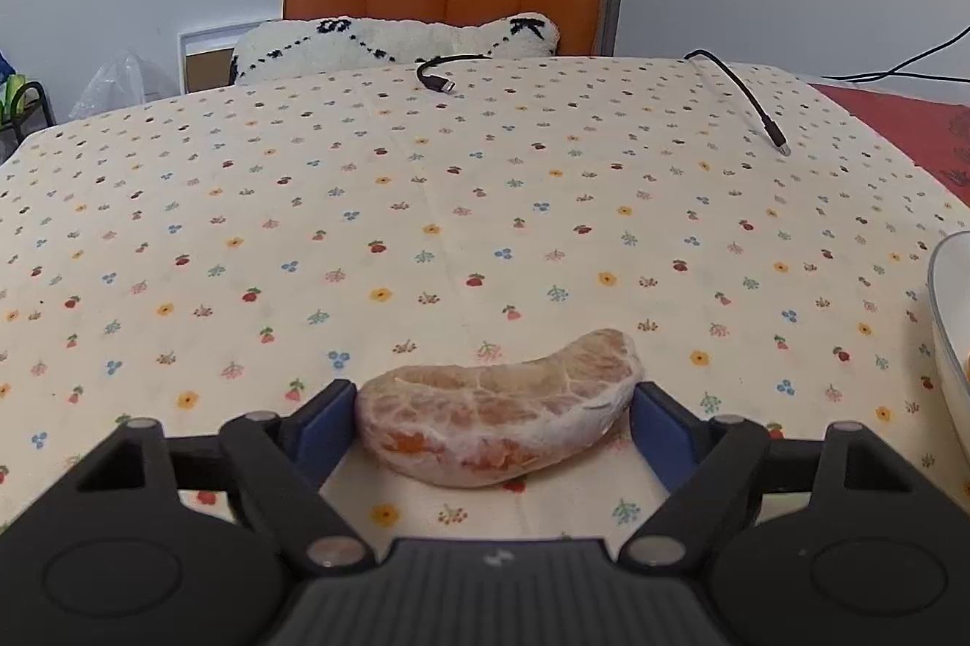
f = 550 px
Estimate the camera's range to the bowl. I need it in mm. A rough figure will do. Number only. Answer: 187
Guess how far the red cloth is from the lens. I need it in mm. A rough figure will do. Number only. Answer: 426
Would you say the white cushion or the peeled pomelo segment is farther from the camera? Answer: white cushion
